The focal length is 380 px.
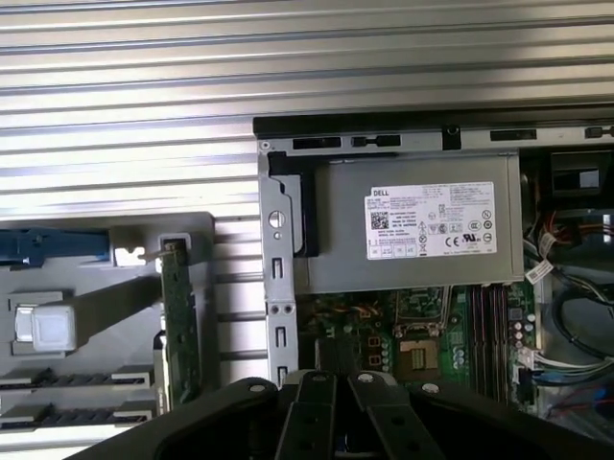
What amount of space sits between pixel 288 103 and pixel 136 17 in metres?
0.173

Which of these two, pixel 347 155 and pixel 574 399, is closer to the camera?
pixel 347 155

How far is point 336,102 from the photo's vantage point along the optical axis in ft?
1.228

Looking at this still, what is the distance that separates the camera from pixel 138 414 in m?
0.350

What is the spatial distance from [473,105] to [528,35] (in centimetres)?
8.8

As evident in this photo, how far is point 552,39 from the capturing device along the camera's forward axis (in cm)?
37.1

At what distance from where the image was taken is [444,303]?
1.197ft

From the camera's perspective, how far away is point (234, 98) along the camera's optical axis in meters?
0.375

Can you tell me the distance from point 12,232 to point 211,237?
17.0 cm

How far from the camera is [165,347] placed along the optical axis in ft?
0.985

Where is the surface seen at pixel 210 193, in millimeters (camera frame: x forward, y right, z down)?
(377, -96, -41)

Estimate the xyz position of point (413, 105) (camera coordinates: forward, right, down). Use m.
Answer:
(0.374, 0.105, -0.127)

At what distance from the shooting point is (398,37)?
37.2 centimetres

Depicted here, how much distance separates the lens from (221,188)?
0.377 m

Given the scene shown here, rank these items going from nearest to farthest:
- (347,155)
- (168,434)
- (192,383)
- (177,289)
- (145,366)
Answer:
(168,434) < (347,155) < (177,289) < (192,383) < (145,366)

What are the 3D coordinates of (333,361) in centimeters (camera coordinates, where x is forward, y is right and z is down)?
(13.7, 0.9, 4.6)

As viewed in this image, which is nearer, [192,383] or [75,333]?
[75,333]

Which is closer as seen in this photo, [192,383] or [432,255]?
[432,255]

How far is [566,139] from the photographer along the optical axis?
21.5 centimetres

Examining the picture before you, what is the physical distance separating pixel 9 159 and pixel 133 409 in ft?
0.910

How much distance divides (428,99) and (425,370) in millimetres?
267

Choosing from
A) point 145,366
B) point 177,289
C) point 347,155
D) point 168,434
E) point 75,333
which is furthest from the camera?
point 145,366

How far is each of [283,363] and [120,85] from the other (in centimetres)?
32.5
